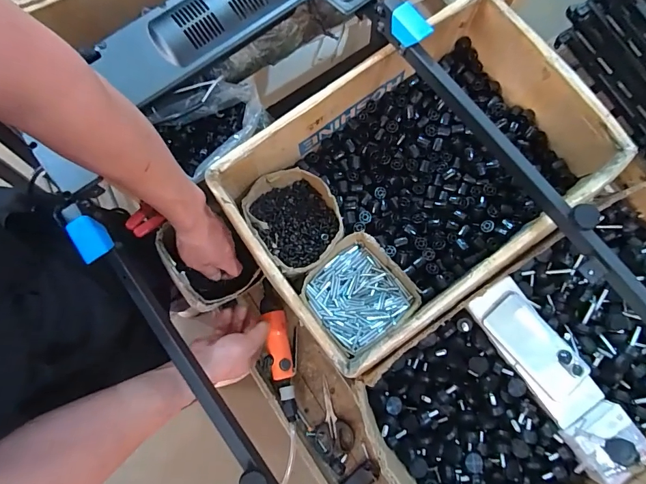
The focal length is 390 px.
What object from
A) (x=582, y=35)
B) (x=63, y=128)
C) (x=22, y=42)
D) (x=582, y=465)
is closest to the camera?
(x=22, y=42)

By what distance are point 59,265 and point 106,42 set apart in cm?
29.9

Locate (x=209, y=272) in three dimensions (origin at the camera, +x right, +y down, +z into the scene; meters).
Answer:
(-0.177, 0.049, 0.620)

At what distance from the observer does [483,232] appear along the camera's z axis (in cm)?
62.3

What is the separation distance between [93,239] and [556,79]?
26.41 inches

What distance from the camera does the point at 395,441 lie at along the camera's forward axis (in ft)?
1.895

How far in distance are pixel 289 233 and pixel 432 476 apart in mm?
439

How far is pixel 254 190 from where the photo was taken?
648 millimetres

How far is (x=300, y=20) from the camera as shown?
61.4cm

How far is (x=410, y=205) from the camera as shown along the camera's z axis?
0.658 m

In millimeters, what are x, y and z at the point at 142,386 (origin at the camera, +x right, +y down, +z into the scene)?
(-217, 174, 477)

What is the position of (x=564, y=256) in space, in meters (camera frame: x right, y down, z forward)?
(0.395, 0.024, 0.619)

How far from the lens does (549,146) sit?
663 mm

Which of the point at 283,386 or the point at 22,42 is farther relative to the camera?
the point at 283,386

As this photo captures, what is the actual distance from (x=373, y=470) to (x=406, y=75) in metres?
0.679

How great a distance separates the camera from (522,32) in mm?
573

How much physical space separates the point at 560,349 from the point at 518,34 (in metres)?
0.482

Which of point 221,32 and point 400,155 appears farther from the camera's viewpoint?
point 400,155

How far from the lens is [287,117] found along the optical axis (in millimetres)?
556

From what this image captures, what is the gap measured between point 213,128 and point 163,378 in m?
0.374

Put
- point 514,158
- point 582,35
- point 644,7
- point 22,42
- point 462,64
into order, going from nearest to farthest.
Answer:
point 22,42, point 514,158, point 462,64, point 644,7, point 582,35

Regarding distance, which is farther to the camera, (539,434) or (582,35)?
(582,35)

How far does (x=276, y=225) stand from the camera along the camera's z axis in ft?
2.149
